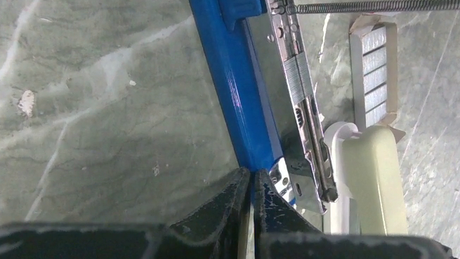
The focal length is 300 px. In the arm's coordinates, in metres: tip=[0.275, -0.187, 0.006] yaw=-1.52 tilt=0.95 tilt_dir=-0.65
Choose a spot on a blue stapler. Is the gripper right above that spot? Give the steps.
Blue stapler: at (229, 73)
Where the gripper would land: (242, 171)
Offset right in the picture: about -0.015 m
Offset up in the picture: about 0.049 m
Picture right, in the arm's axes = (cos(yaw), sin(yaw)) = (cos(-1.52), sin(-1.52)) = (0.051, -0.999)
Picture up, in the arm's axes = (-sin(yaw), cos(yaw)) = (0.999, 0.051)
Move = offset right * picture right + offset up * picture up = -0.015 * (0.051, -0.999) + 0.049 * (0.999, 0.051) = (0.048, 0.017) m
Target = tip + move = (0.275, -0.187) + (0.048, 0.017) = (0.323, -0.170) m
Distance to move = sqrt(0.048^2 + 0.017^2) = 0.051 m
Lined up (within 0.02 m)? 0.051 >= 0.02, so no
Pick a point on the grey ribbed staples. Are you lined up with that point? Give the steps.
Grey ribbed staples: at (375, 73)
Where the gripper would land: (242, 171)
Offset right in the picture: about 0.112 m
Offset up in the picture: about 0.049 m
Picture right, in the arm's axes = (cos(yaw), sin(yaw)) = (cos(-1.52), sin(-1.52)) = (0.051, -0.999)
Picture up, in the arm's axes = (-sin(yaw), cos(yaw)) = (0.999, 0.051)
Move = offset right * picture right + offset up * picture up = 0.112 * (0.051, -0.999) + 0.049 * (0.999, 0.051) = (0.055, -0.109) m
Target = tip + move = (0.275, -0.187) + (0.055, -0.109) = (0.330, -0.296) m
Distance to move = sqrt(0.055^2 + (-0.109)^2) = 0.122 m
Lined up (within 0.02 m)? 0.122 >= 0.02, so no
